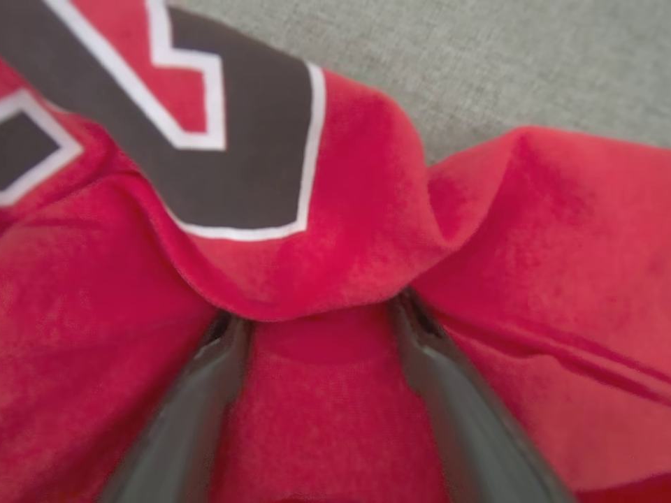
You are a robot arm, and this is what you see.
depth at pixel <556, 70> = 0.095 meters
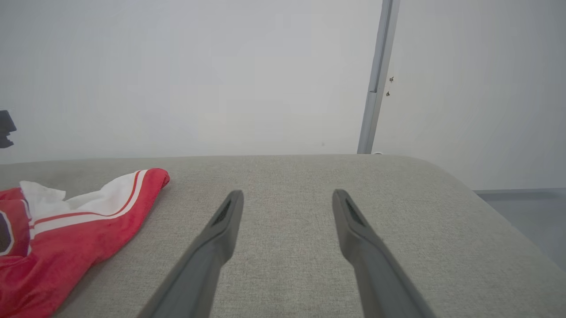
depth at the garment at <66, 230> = 0.194 meters
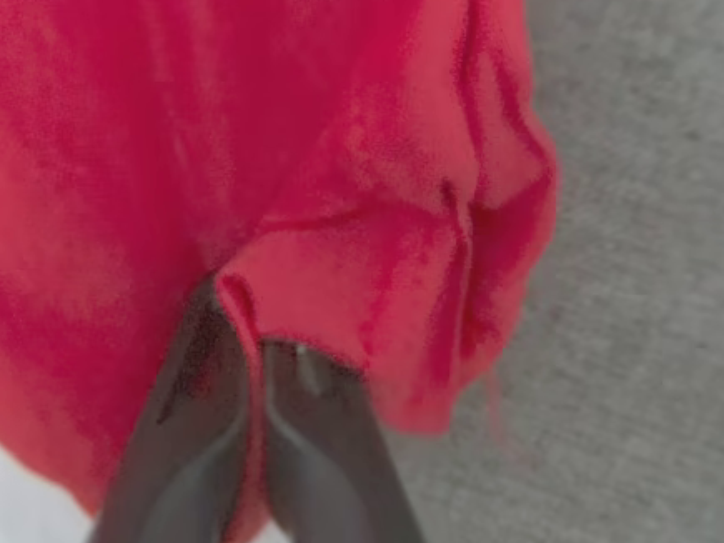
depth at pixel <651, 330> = 0.103 meters
